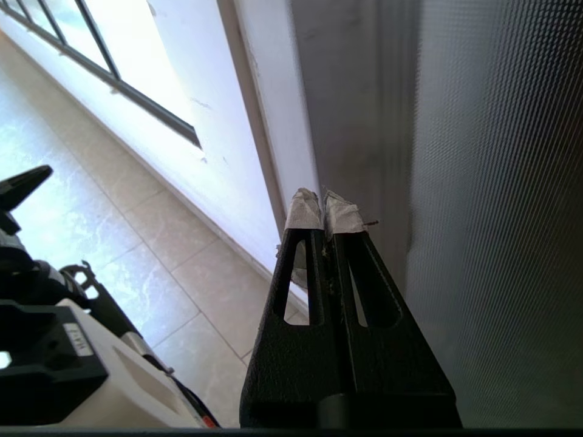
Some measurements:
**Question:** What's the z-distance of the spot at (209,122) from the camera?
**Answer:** Around 1168 mm.

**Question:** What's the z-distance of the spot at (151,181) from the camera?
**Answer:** Around 2351 mm.

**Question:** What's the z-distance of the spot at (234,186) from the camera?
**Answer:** Around 1348 mm.

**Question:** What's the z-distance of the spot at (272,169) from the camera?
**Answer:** Around 1110 mm.

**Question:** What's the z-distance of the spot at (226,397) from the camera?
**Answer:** Around 1407 mm.

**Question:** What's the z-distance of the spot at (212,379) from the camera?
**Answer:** Around 1470 mm.

